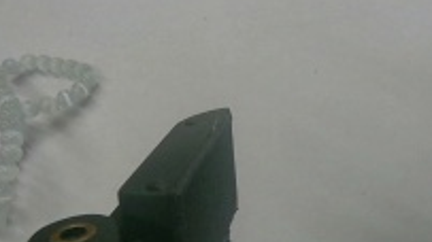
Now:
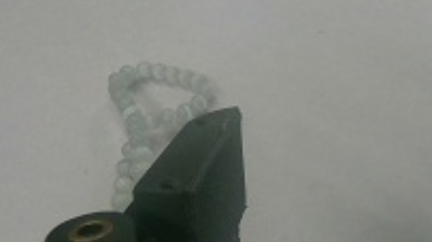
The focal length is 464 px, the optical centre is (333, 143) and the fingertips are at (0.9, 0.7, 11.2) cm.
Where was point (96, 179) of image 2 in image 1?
out of view
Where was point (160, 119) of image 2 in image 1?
[39, 107]
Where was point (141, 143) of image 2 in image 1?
[11, 128]
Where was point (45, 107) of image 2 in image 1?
out of view
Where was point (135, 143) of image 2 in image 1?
[4, 128]
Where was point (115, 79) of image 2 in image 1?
out of view
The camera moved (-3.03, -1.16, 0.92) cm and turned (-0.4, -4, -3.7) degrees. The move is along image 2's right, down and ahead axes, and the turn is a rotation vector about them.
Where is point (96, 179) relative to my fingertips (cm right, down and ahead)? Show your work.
Match in image 1: out of view, so can't triangulate
Depth by eye ≈ 15.3 cm
Right of the camera = (x − centre x) × depth / focal length = (96 − 333) × 15.3 / 464 = -7.8 cm
Down from the camera = (y − centre y) × depth / focal length = (179 − 143) × 15.3 / 464 = 1.2 cm
Offset = (right, down, depth) − fingertips = (-7.8, 1.2, 15.3) − (0.9, 0.7, 11.2) = (-8.7, 0.5, 4.1) cm
If I closed now, would that point be between the fingertips? no
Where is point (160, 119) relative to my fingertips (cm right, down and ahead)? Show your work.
Match in image 1: (39, 107)
Lens distortion: small
Without the rotation = (39, 107) rotated by (0.4, 4, 3.7) degrees = (85, 88)
Disparity in x = 85 − 160 = -75 px
Pixels from centre = 85 − 333 = -248 px
Depth = (focal length × move right − pixels from centre × move ahead) / disparity = (464 × (-3.03) − (-248) × 0.92) / (-75) = (-1405.92 − (-228.16)) / (-75) = -1177.76 / (-75) = 15.7 cm
Right of the camera = (x − centre x) × depth / focal length = (160 − 333) × 15.7 / 464 = -5.9 cm
Down from the camera = (y − centre y) × depth / focal length = (119 − 143) × 15.7 / 464 = -0.8 cm
Offset = (right, down, depth) − fingertips = (-5.9, -0.8, 15.7) − (0.9, 0.7, 11.2) = (-6.8, -1.5, 4.5) cm
If I closed now, would that point be between the fingertips? no
